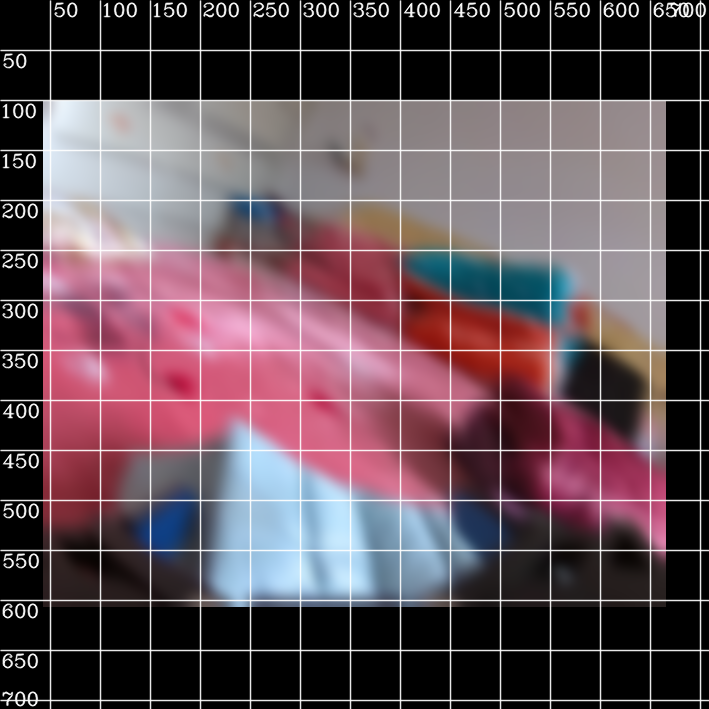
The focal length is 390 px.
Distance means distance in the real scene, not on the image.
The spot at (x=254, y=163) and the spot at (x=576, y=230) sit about 196 centimetres from each other.
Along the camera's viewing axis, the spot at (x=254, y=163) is 234 centimetres out.
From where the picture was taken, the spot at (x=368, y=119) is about 219 centimetres away.
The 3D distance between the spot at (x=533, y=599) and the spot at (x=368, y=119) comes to 263 centimetres.
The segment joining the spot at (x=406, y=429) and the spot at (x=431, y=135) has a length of 203 centimetres.
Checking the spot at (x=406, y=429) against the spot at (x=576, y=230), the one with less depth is the spot at (x=406, y=429).
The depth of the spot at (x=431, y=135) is 199 centimetres.
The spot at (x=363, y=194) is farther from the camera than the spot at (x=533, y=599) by 213 centimetres.
